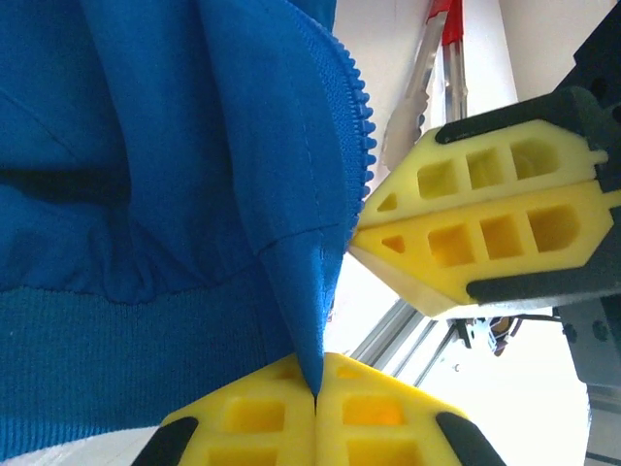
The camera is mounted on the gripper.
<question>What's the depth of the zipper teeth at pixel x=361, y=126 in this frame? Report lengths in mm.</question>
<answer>98 mm</answer>
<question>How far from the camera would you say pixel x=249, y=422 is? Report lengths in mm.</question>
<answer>74 mm</answer>
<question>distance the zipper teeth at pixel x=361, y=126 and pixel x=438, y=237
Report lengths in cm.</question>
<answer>4 cm</answer>
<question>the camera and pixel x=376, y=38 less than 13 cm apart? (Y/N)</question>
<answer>N</answer>
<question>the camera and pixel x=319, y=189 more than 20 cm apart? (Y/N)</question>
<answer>N</answer>
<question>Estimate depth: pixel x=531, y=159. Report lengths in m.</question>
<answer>0.10 m</answer>
